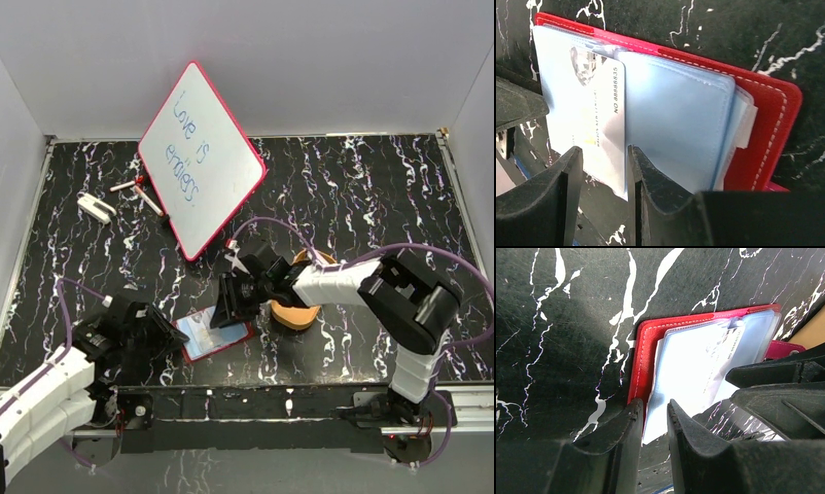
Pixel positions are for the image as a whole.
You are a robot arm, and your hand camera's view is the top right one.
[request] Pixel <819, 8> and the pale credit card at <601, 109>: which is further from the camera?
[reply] pale credit card at <601, 109>
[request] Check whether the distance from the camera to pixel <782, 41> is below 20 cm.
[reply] Yes
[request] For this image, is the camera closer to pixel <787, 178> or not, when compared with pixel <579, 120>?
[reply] Yes
